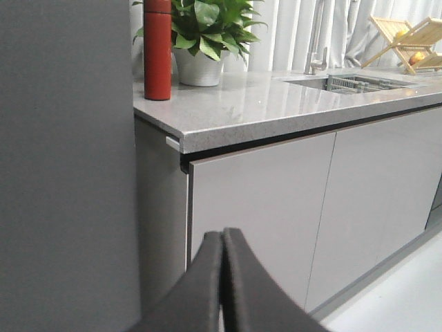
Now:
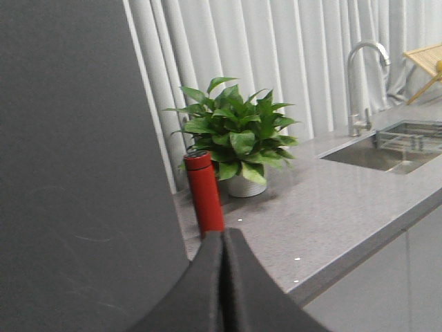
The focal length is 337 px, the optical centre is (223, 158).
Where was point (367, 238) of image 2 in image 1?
[301, 115]
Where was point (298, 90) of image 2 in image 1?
[267, 14]
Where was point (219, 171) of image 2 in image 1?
[176, 41]
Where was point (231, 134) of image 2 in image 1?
[196, 3]
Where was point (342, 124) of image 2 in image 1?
[299, 68]
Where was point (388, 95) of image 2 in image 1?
[346, 57]
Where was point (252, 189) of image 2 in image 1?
[204, 79]
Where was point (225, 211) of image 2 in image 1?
[174, 88]
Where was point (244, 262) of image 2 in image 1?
on the gripper
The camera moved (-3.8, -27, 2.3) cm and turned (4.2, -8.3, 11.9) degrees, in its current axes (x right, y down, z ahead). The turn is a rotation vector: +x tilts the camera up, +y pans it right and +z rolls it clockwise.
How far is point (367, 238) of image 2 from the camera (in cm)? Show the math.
Same point in image 1: (301, 115)
Lens distortion: small
With the camera's turn undone = (301, 115) rotated by (-4.2, 8.3, -11.9) degrees = (345, 118)
Shift in y = 118 - 238 = -120 px
Pixels from centre = 118 - 158 = -40 px
Depth = (focal length * move down - pixels from centre * move ahead) / shift = (337 * (-27) - (-40) * 2.3) / (-120) = (-9099 - (-92)) / (-120) = -9007 / (-120) = 75.1 cm
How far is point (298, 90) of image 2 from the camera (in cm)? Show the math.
Same point in image 1: (267, 14)
Lens distortion: small
With the camera's turn undone = (267, 14) rotated by (-4.2, 8.3, -11.9) degrees = (287, 28)
Shift in y = 28 - 90 = -62 px
Pixels from centre = 28 - 158 = -130 px
Depth = (focal length * move down - pixels from centre * move ahead) / shift = (337 * (-27) - (-130) * 2.3) / (-62) = (-9099 - (-299)) / (-62) = -8800 / (-62) = 141.9 cm
